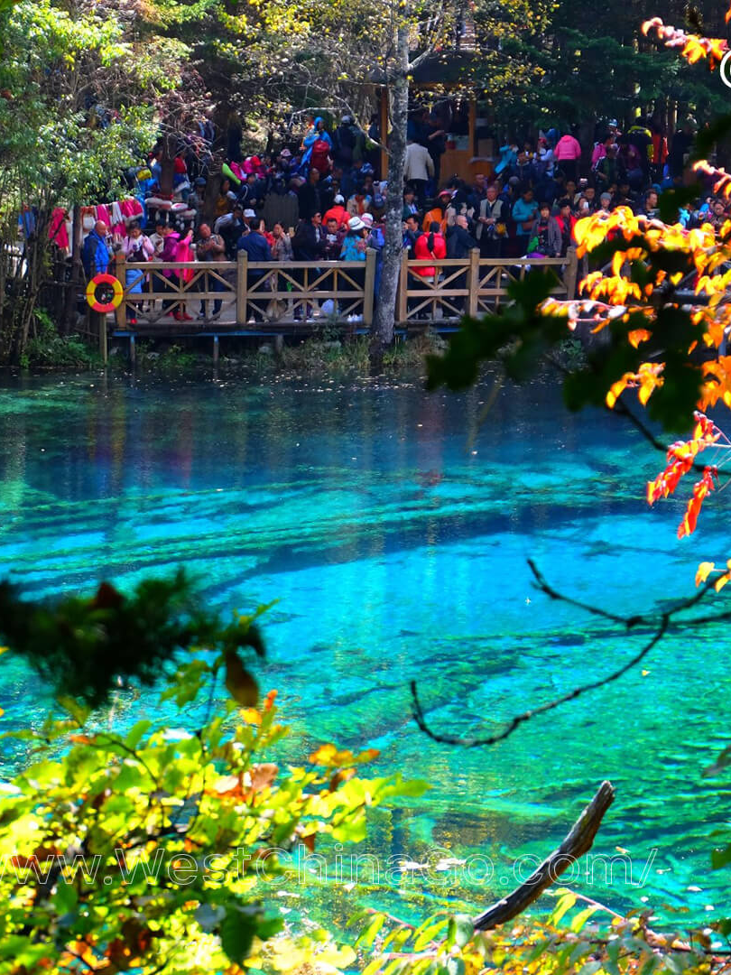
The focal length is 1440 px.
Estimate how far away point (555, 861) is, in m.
2.719
